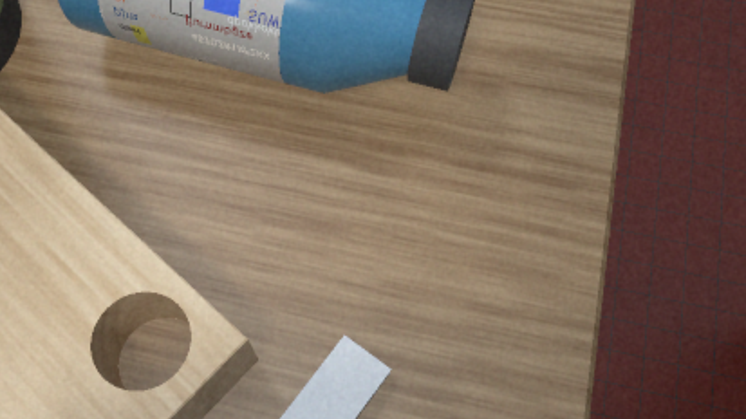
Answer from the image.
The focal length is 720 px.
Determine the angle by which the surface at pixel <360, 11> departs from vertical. ~49°
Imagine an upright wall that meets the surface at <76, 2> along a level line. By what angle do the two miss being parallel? ~13°
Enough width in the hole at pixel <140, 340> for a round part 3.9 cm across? no
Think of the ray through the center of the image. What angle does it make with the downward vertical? ~24°
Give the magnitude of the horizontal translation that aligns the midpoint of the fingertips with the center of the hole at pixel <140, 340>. ~5.7 cm
